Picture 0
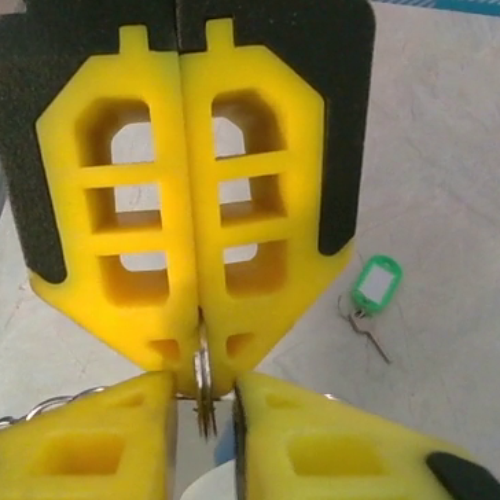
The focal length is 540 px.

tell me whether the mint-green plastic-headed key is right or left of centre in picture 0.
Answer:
right
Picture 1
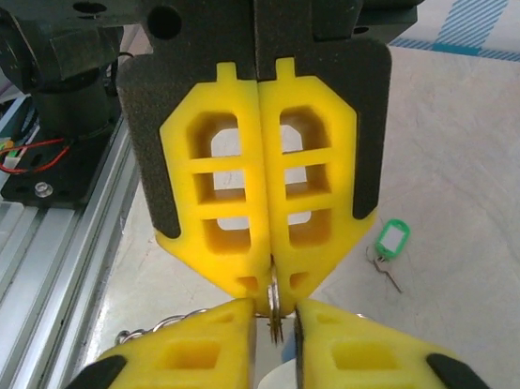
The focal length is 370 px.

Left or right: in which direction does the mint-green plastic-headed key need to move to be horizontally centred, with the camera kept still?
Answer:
left
